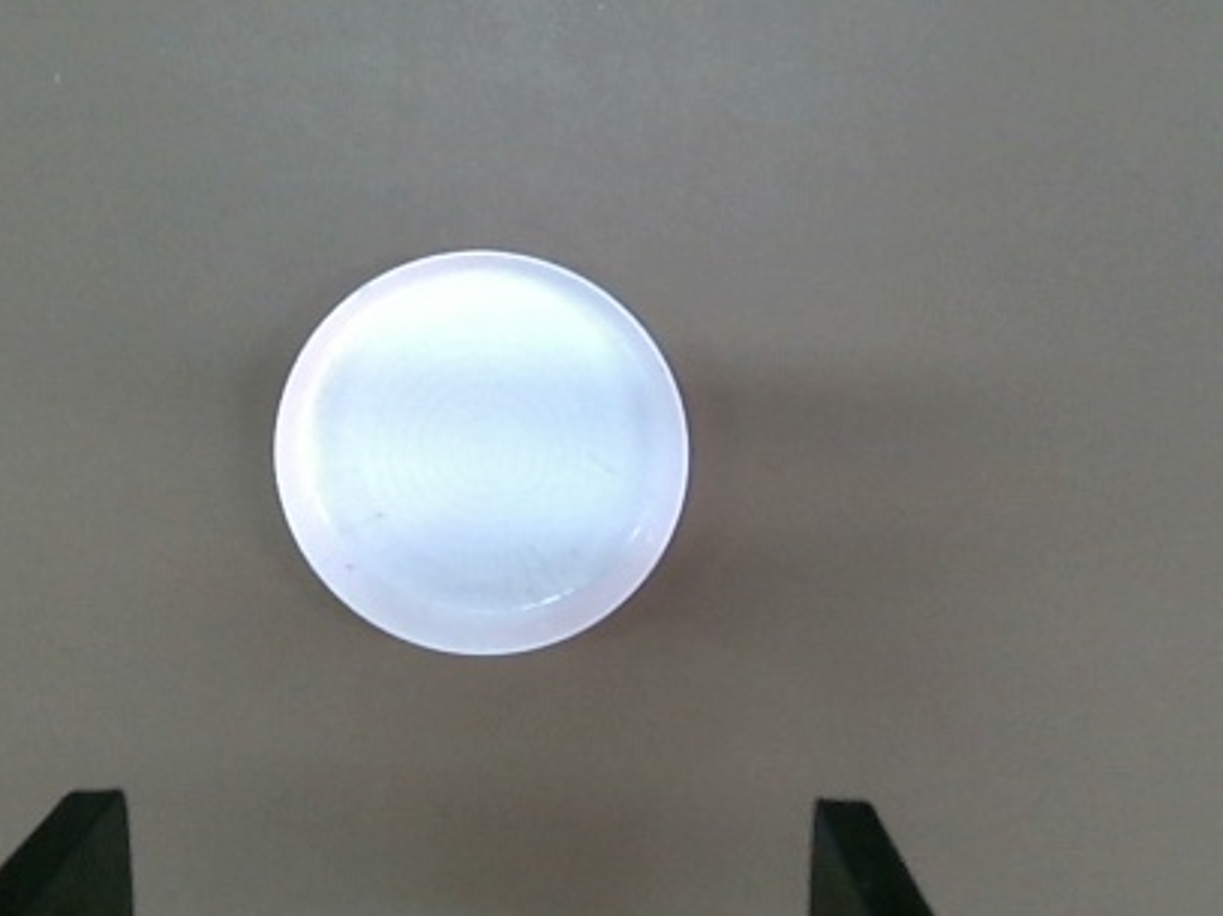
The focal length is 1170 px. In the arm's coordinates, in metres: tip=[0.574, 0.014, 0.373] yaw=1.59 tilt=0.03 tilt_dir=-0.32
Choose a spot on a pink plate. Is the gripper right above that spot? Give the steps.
Pink plate: pixel (482, 448)
Going straight down, the gripper lands at: (534, 415)
Offset right in the picture ≈ -0.024 m
Offset up in the picture ≈ -0.016 m
Picture right, in the arm's axes = (cos(yaw), sin(yaw)) = (cos(1.59), sin(1.59)) = (-0.019, 1.000)
Picture up, in the arm's axes = (-sin(yaw), cos(yaw)) = (-1.000, -0.019)
Move = offset right * picture right + offset up * picture up = -0.024 * (-0.019, 1.000) + (-0.016) * (-1.000, -0.019) = (0.016, -0.024) m
Target = tip + move = (0.574, 0.014) + (0.016, -0.024) = (0.590, -0.010) m
Length of the move = sqrt(0.016^2 + (-0.024)^2) = 0.029 m
Lined up (within 0.02 m)? 0.029 >= 0.02, so no
